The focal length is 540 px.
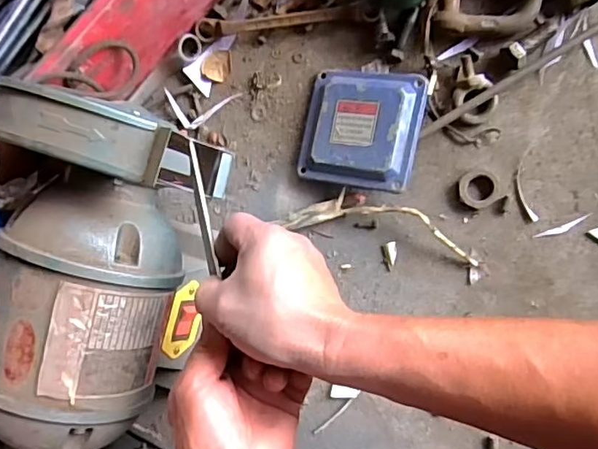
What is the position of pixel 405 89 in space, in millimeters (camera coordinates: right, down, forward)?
(97, -122, 499)

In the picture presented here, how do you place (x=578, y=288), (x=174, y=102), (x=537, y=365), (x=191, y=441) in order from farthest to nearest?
(x=174, y=102)
(x=578, y=288)
(x=191, y=441)
(x=537, y=365)

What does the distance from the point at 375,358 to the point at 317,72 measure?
34.0cm

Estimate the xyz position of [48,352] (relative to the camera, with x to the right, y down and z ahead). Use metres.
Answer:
(-0.171, 0.088, 0.359)

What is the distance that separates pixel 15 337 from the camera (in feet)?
1.193

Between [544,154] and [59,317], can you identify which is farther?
[544,154]

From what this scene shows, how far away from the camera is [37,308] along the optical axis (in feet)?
1.183

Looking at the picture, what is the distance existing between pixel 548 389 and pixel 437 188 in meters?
0.279

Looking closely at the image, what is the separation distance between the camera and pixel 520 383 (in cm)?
27.4

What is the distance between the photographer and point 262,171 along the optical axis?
1.811 feet

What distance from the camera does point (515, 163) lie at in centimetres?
51.2

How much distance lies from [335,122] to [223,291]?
0.797 ft

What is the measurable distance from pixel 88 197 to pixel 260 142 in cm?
21.1

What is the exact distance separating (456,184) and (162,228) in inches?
10.95

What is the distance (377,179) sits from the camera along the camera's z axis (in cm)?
49.8

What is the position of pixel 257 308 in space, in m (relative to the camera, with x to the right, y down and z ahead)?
(-0.025, 0.051, 0.317)

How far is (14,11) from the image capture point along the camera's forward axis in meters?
0.493

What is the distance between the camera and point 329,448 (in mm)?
526

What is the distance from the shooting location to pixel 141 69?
1.820 ft

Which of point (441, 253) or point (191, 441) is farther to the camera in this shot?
point (441, 253)

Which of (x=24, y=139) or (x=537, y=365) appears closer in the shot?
(x=537, y=365)

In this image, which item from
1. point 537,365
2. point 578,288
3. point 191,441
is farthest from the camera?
point 578,288

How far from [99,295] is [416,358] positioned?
0.218 metres
